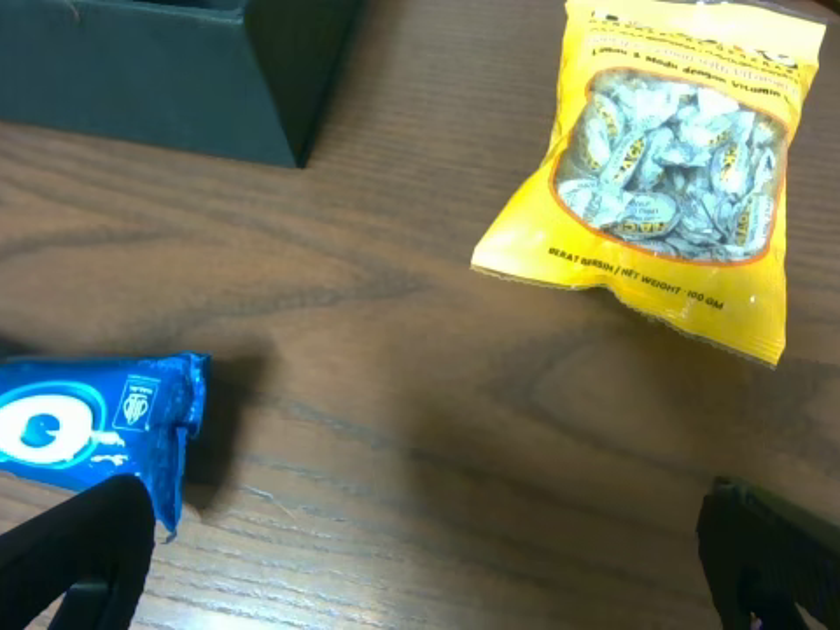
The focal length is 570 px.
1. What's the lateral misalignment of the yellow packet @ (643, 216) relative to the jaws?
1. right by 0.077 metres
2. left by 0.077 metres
1. right by 0.077 metres
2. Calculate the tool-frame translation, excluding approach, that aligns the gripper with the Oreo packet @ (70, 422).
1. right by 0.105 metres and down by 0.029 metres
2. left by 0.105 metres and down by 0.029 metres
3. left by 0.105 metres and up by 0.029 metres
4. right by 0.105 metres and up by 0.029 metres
2. left by 0.105 metres and down by 0.029 metres
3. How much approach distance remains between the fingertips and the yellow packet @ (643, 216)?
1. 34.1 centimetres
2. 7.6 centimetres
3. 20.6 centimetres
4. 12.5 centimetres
4. 12.5 centimetres
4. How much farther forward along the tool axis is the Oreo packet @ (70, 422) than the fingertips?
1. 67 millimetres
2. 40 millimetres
1. 67 millimetres
